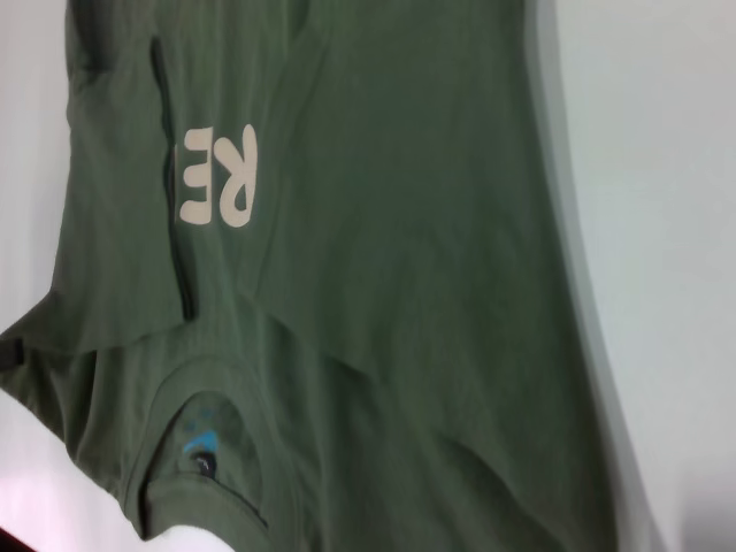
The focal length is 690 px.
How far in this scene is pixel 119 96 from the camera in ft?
1.537

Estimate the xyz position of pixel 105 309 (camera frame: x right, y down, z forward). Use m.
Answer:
(-0.179, 0.021, 0.465)

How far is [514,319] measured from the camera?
227mm

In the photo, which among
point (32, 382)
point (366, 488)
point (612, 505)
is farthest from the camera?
point (32, 382)

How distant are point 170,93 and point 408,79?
8.41 inches

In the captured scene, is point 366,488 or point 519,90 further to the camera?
point 366,488

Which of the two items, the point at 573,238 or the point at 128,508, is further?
the point at 128,508

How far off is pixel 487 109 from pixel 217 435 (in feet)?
0.731

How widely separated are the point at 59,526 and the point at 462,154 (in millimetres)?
480

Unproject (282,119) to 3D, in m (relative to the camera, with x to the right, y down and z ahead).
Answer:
(-0.042, -0.073, 0.320)

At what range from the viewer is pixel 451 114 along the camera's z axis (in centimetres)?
24.9

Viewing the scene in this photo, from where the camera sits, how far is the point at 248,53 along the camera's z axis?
359 millimetres

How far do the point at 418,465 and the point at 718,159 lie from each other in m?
0.143

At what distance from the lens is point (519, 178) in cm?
22.9

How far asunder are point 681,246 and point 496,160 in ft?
0.221

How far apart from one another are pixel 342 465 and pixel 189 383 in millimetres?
142

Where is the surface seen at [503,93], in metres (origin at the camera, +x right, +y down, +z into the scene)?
(0.043, -0.062, 0.234)

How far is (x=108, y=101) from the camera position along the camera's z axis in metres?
0.476

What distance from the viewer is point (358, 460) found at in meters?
0.279

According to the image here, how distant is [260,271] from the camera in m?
0.335

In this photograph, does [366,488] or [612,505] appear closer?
[612,505]

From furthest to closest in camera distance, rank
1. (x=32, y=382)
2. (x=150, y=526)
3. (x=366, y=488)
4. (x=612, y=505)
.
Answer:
(x=32, y=382) → (x=150, y=526) → (x=366, y=488) → (x=612, y=505)

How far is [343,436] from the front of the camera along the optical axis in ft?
0.938
